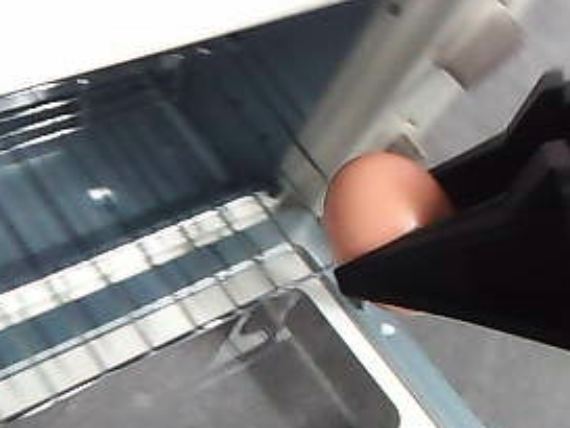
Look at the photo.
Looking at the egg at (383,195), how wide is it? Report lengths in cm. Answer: 4.2 centimeters
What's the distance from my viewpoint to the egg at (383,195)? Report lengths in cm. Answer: 33.7 centimeters
